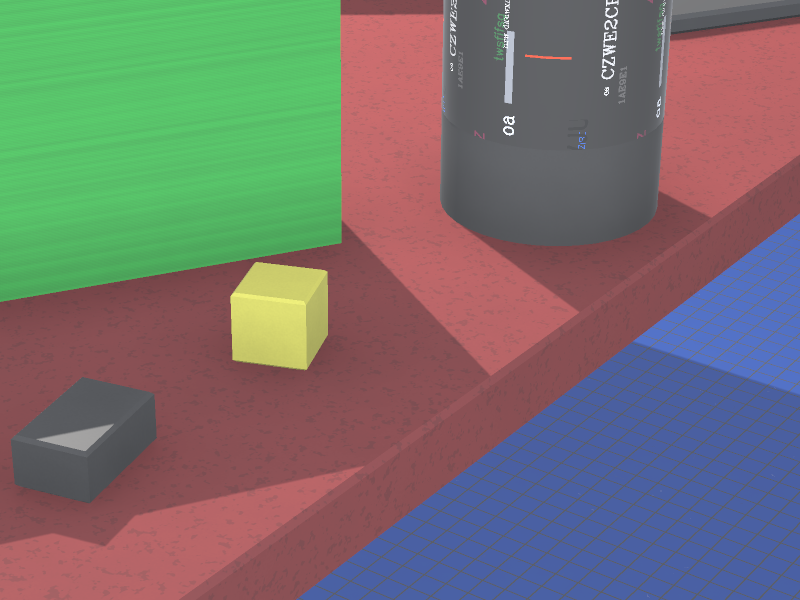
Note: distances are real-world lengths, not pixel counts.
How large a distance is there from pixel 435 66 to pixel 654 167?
19.4cm

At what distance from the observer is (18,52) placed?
0.684 m

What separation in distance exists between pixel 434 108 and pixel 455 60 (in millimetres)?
136

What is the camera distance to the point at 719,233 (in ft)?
2.619

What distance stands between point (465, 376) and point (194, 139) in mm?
138

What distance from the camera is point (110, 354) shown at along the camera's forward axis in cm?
68.6

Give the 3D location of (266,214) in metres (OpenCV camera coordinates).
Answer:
(-0.050, -0.032, 0.750)

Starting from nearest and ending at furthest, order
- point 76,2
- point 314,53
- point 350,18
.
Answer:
point 76,2
point 314,53
point 350,18

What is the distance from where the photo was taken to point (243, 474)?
61.8 cm

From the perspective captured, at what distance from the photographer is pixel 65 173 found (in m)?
0.710

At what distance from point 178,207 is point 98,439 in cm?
15.4

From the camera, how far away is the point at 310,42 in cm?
72.6

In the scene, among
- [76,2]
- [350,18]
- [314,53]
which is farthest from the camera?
[350,18]

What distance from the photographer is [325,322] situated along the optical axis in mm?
693

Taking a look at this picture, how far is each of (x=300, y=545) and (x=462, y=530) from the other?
44.74 inches

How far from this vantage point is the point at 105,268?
732 millimetres

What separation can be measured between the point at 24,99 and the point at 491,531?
1.089m

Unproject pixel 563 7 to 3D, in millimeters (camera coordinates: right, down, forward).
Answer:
(60, -107, 724)

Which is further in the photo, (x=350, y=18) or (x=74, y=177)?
(x=350, y=18)

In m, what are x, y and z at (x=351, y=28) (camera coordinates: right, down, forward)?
(-0.024, -0.136, 0.992)

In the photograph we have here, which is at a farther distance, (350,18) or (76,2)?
(350,18)

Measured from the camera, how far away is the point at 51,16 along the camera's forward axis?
2.241ft
